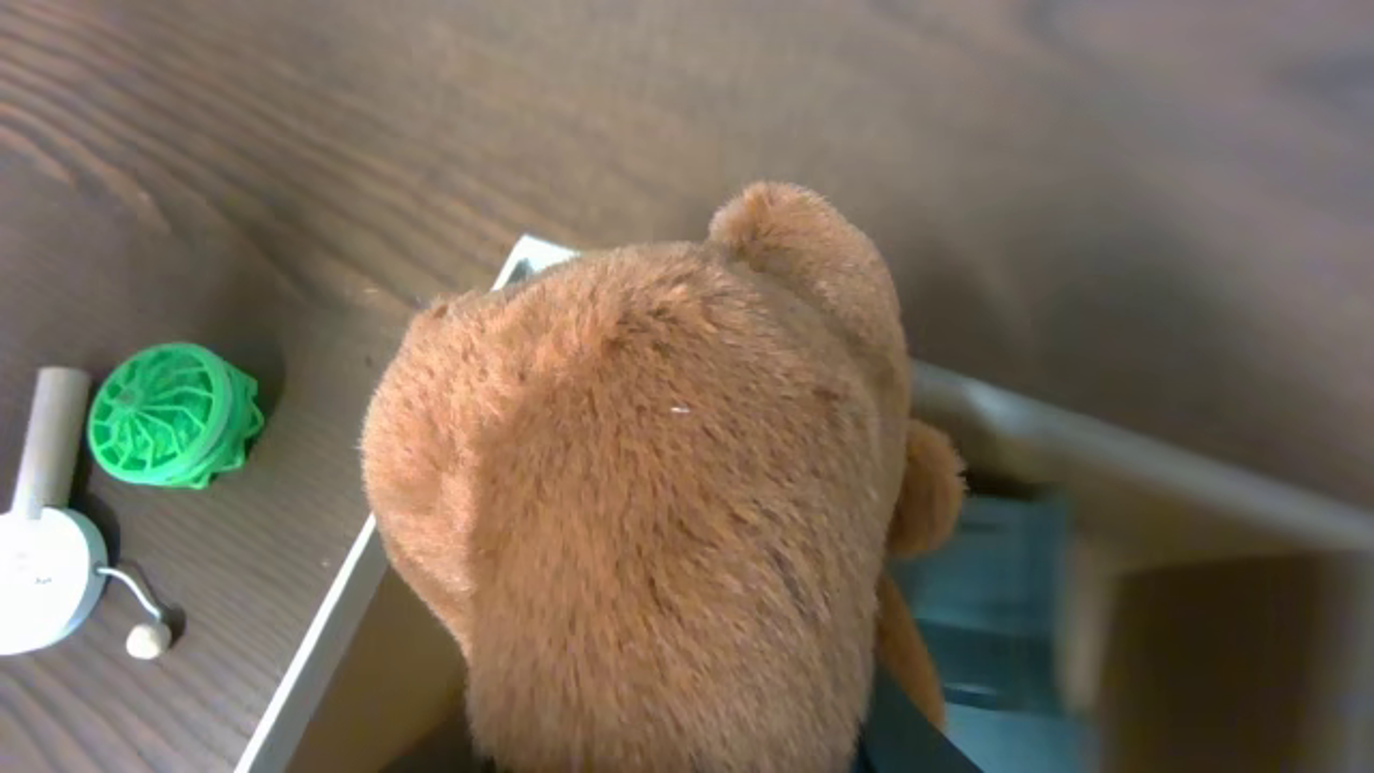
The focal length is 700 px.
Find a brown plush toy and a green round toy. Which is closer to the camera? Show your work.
Brown plush toy: at (655, 473), depth ≈ 6.3 cm
Green round toy: at (174, 426), depth ≈ 23.9 cm
Comparison: 6.3 < 23.9
Closer to the camera: brown plush toy
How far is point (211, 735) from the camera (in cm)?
23.1
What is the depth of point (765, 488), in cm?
6.3
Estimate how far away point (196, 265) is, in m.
0.29
